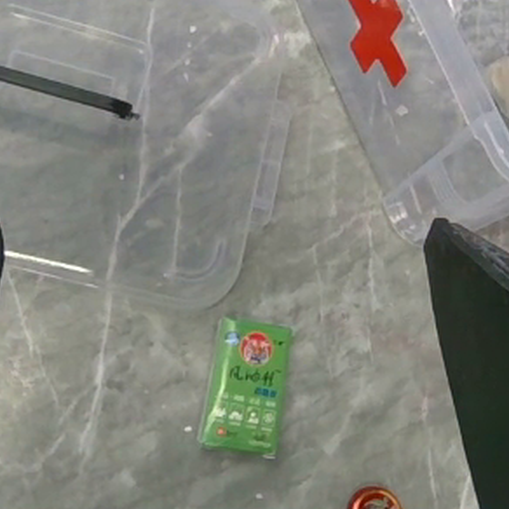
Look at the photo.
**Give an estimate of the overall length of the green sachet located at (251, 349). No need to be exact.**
Approximately 2 inches.

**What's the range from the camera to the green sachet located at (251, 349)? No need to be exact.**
Approximately 14 inches.

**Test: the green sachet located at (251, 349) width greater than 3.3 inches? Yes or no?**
No.

